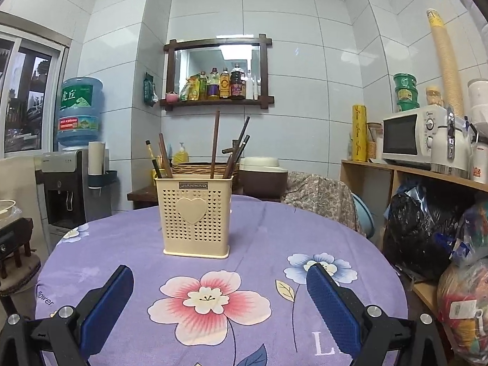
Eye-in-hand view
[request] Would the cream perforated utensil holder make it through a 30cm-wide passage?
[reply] yes
